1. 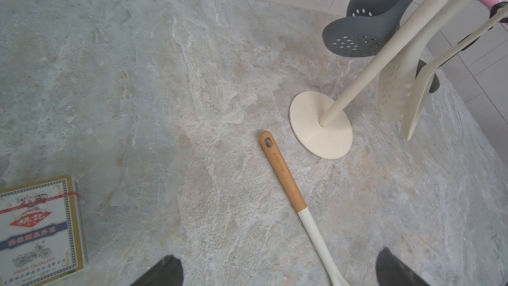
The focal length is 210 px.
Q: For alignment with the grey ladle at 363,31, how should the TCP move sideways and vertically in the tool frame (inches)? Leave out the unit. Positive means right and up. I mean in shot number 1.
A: (4, 3)
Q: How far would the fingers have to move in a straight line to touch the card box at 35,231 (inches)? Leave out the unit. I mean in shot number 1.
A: 9
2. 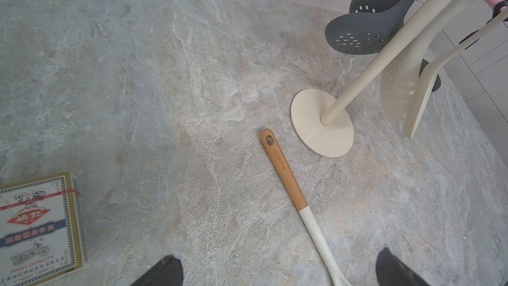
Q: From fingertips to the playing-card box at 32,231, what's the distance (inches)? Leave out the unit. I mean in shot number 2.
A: 9
